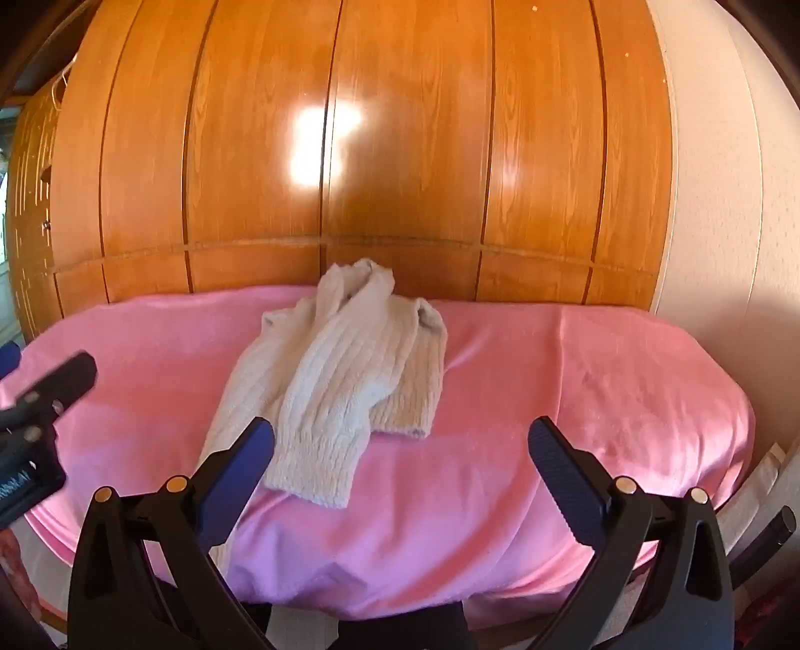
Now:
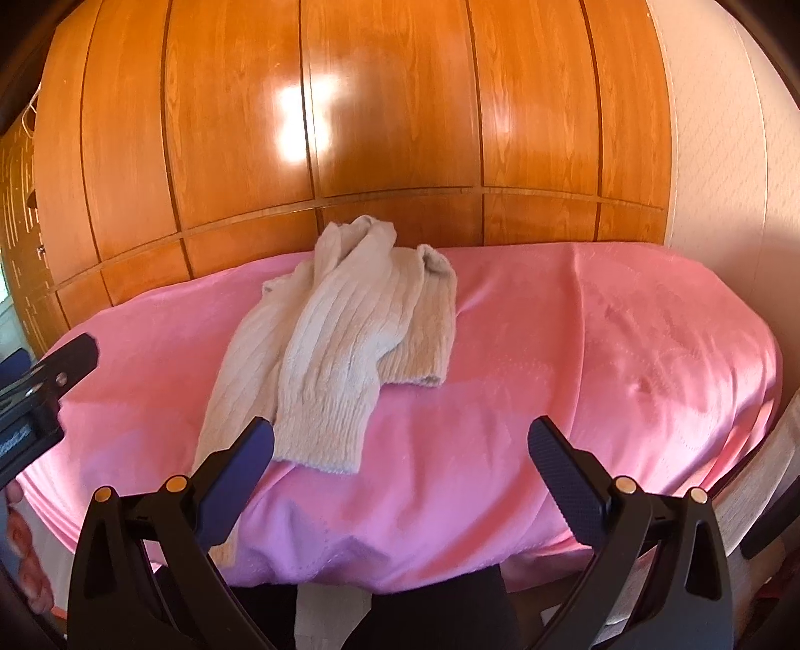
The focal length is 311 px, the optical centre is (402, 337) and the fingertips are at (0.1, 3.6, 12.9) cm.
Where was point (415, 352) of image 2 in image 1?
[404, 404]
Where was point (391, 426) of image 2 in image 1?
[377, 468]
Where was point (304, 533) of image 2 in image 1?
[289, 557]
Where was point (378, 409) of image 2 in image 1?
[367, 453]
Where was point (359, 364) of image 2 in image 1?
[354, 410]
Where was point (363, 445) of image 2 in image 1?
[352, 483]
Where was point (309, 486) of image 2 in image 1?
[300, 515]
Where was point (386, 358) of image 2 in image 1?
[377, 407]
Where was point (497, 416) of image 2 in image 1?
[473, 468]
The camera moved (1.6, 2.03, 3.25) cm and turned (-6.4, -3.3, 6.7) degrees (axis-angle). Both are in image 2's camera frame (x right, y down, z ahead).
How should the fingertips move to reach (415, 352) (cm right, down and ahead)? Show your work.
In image 1: (404, 404)
Lens distortion: too large to triangulate
Estimated depth: about 34.1 cm
Right of the camera = (x - centre x) * depth / focal length = (415 - 402) * 34.1 / 311 = 1.4 cm
Down from the camera = (y - centre y) * depth / focal length = (352 - 337) * 34.1 / 311 = 1.6 cm
Offset = (right, down, depth) - fingertips = (1.4, 1.6, 34.1) - (0.1, 3.6, 12.9) = (1.3, -2.0, 21.2) cm
Between the fingers? no
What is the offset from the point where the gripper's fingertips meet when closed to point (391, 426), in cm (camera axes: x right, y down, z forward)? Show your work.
In image 1: (377, 468)
Lens distortion: small
Without the rotation = (377, 468) rotated by (6.4, 3.3, -6.7) degrees = (408, 430)
Disparity in x = 408 - 391 = 17 px
Pixels from centre = 408 - 402 = 6 px
Depth = (focal length * move right - pixels from centre * move ahead) / disparity = (311 * 1.6 - 6 * 3.25) / 17 = (497.6 - 19.5) / 17 = 478.1 / 17 = 28.1 cm
Right of the camera: about -1.1 cm
Down from the camera: about 8.2 cm
Offset = (right, down, depth) - fingertips = (-1.1, 8.2, 28.1) - (0.1, 3.6, 12.9) = (-1.2, 4.6, 15.2) cm
Between the fingers? no
